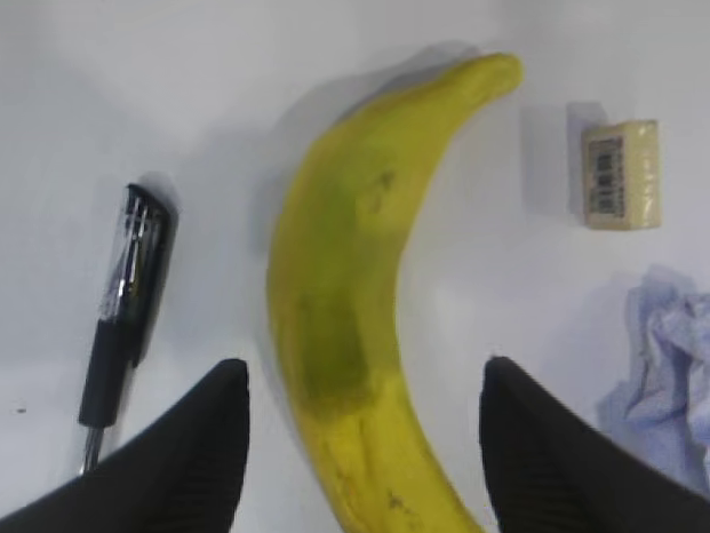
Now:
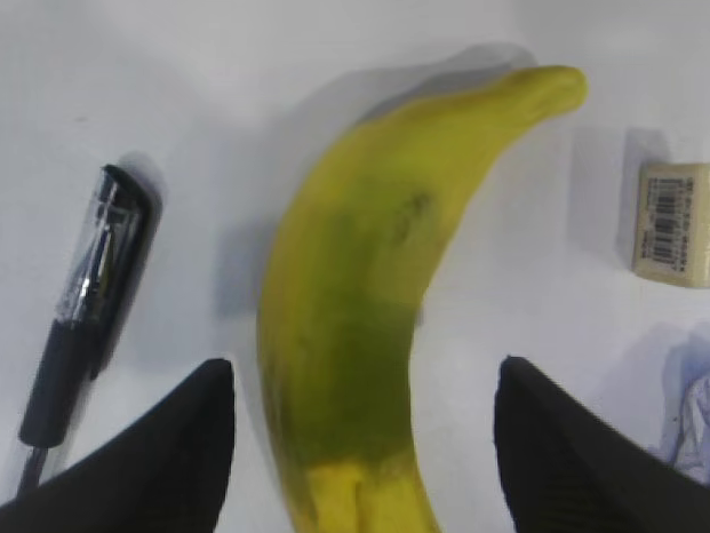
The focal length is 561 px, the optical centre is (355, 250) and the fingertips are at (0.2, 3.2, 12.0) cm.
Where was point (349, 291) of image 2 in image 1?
[337, 259]
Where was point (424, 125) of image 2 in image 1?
[385, 117]
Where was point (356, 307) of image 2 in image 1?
[344, 271]
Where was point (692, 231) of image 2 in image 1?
[626, 181]
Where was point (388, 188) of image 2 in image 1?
[360, 171]
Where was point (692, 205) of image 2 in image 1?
[623, 159]
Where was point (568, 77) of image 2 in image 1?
[503, 61]
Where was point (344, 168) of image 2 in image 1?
[323, 161]
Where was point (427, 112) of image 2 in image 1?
[387, 106]
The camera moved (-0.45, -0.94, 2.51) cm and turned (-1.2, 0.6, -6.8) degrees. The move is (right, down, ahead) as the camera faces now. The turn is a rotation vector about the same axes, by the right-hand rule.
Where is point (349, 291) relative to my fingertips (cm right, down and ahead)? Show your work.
In image 1: (337, 259)
Lens distortion: small
Corrected for the turn = (337, 259) rotated by (1.2, -0.6, 6.8) degrees = (331, 245)
Parallax in y = 245 - 291 = -46 px
Pixels from centre = 245 - 250 = -5 px
Depth = (focal length * move down - pixels from centre * move ahead) / parallax = (561 * (-0.94) - (-5) * 2.51) / (-46) = (-527.34 - (-12.55)) / (-46) = -514.79 / (-46) = 11.2 cm
Right of the camera = (x - centre x) * depth / focal length = (349 - 355) * 11.2 / 561 = -0.1 cm
Down from the camera = (y - centre y) * depth / focal length = (291 - 250) * 11.2 / 561 = 0.8 cm
From the fingertips = (right, down, depth) - fingertips = (-0.1, 0.8, 11.2) - (0.2, 3.2, 12.0) = (-0.3, -2.4, -0.8) cm
Would the fingertips close on that exact spot? no
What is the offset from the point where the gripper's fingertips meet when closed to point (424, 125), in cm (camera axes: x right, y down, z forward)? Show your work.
In image 1: (385, 117)
Lens distortion: small
Corrected for the turn = (385, 117) rotated by (1.2, -0.6, 6.8) degrees = (396, 109)
Parallax in x = 396 - 424 = -28 px
Pixels from centre = 396 - 355 = 41 px
Depth = (focal length * move right - pixels from centre * move ahead) / parallax = (561 * (-0.45) - 41 * 2.51) / (-28) = (-252.45 - 102.91) / (-28) = -355.36 / (-28) = 12.7 cm
Right of the camera = (x - centre x) * depth / focal length = (424 - 355) * 12.7 / 561 = 1.6 cm
Down from the camera = (y - centre y) * depth / focal length = (125 - 250) * 12.7 / 561 = -2.8 cm
From the fingertips = (right, down, depth) - fingertips = (1.6, -2.8, 12.7) - (0.2, 3.2, 12.0) = (1.4, -6.0, 0.7) cm
Would the fingertips close on that exact spot? no
